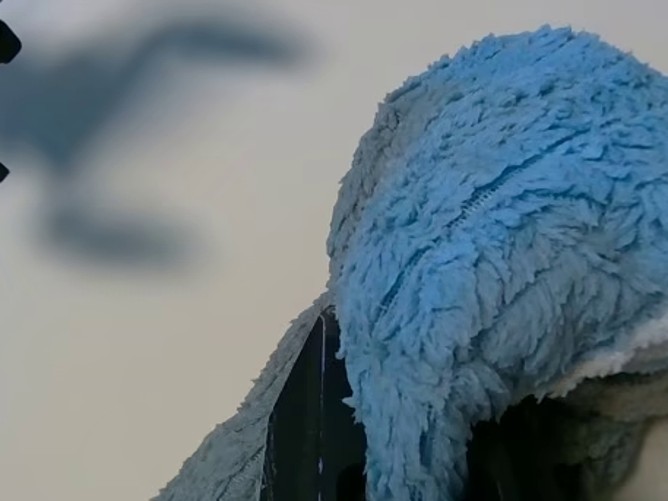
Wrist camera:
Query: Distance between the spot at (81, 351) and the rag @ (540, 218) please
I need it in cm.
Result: The distance is about 15.5 cm.
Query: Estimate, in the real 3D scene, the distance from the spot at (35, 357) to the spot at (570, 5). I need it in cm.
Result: Somewhere around 19.7 cm.
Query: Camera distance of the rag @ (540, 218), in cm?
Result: Close to 7.2 cm.
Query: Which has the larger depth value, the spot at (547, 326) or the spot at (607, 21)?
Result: The spot at (607, 21) is deeper.
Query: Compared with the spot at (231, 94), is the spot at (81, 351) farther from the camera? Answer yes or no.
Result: No.
